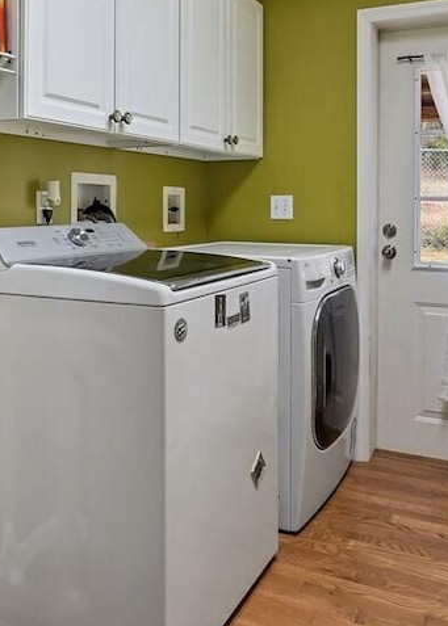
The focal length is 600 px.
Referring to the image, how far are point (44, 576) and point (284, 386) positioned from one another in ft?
3.17

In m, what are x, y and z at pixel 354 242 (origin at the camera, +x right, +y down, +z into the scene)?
(0.61, -0.33, 2.76)

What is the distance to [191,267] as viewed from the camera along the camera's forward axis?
174 centimetres

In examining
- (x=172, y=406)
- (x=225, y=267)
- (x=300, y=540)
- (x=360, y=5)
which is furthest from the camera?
(x=360, y=5)

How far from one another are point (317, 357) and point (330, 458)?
0.48 metres

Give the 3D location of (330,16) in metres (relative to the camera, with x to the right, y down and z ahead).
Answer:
(0.50, -1.39, 2.69)

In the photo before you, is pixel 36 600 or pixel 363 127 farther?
pixel 363 127

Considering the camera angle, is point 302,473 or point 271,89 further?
point 271,89

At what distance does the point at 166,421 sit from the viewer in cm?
143

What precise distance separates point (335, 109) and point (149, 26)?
1.09 m

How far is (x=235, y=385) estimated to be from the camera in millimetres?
1722

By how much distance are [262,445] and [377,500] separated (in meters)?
0.84

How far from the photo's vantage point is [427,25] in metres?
2.62

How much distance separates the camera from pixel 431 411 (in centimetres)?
286

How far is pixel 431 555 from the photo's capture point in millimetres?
2114

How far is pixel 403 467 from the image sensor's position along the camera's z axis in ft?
9.20

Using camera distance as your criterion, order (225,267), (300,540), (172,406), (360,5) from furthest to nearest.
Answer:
(360,5), (300,540), (225,267), (172,406)

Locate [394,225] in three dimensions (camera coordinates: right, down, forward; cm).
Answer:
(82, -42, 282)

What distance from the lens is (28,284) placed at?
157cm

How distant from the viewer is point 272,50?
2.83 metres

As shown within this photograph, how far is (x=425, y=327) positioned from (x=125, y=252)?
4.96 feet

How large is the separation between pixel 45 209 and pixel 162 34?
729mm

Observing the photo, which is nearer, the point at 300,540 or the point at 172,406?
the point at 172,406
